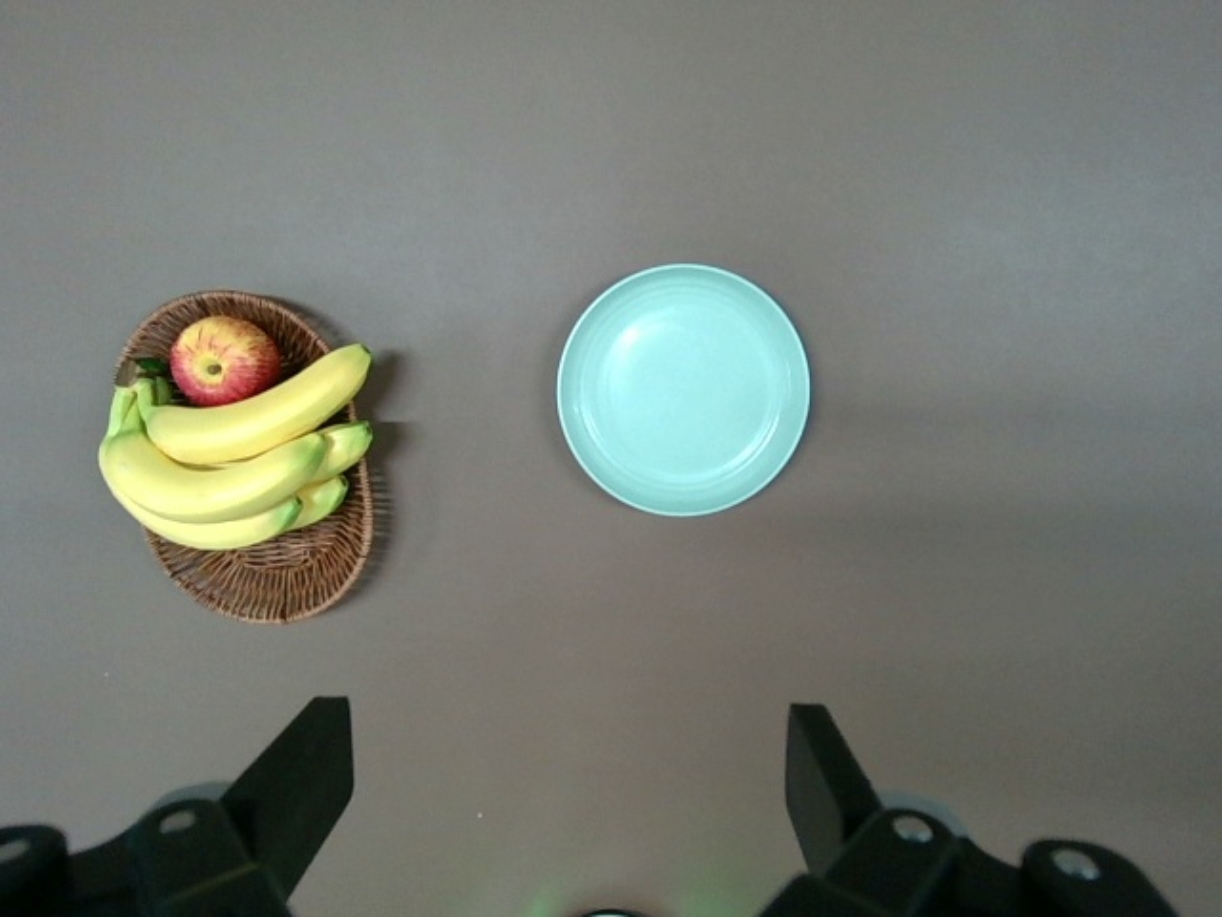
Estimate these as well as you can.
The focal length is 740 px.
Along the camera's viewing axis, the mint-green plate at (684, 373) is 60 cm out.
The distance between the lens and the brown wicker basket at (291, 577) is 65 cm.
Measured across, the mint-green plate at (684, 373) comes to 20 cm.
